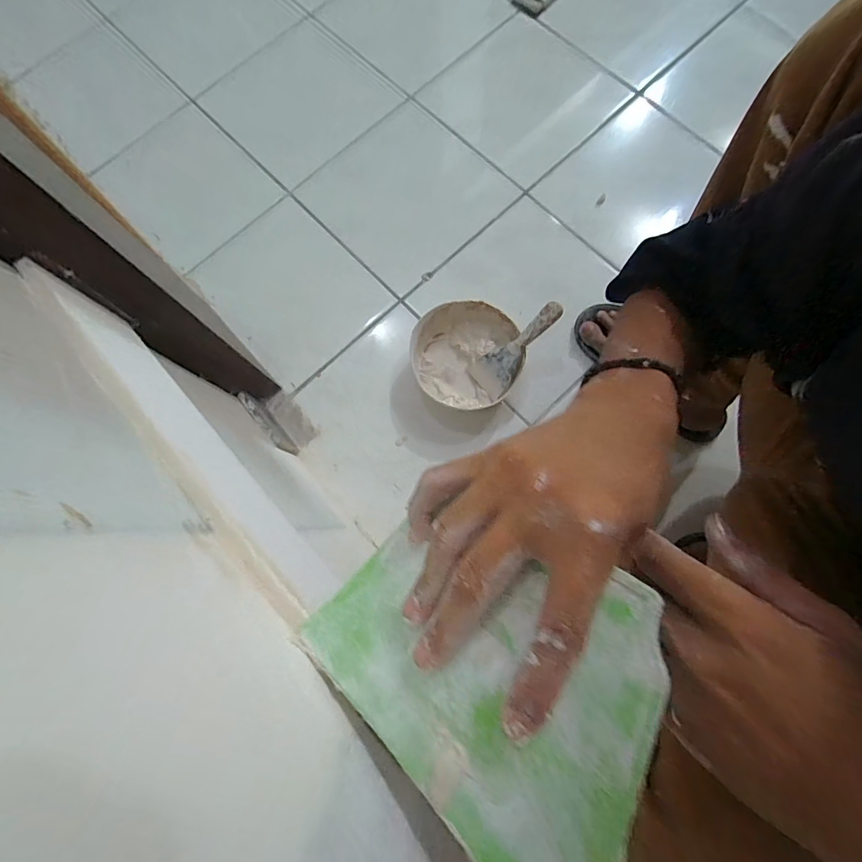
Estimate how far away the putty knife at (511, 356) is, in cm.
65.2
